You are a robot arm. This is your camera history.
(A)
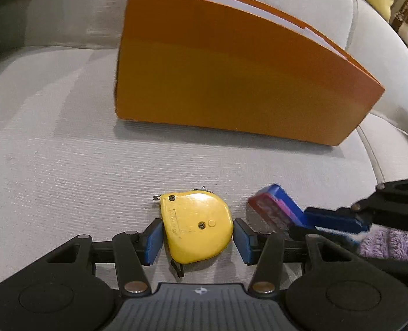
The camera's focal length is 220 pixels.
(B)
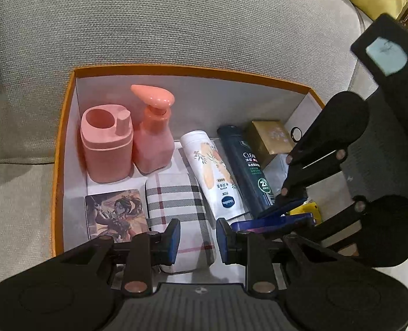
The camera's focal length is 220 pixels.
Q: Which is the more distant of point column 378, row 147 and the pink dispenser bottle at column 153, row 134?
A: pink dispenser bottle at column 153, row 134
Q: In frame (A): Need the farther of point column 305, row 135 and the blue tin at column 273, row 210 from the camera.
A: point column 305, row 135
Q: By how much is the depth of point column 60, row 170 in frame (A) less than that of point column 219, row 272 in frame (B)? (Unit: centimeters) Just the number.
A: 5.5
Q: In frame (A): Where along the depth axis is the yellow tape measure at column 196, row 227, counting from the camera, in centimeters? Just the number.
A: 13.6
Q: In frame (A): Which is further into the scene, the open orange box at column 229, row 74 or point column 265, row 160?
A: point column 265, row 160
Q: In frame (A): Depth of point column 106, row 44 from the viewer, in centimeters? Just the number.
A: 26.6
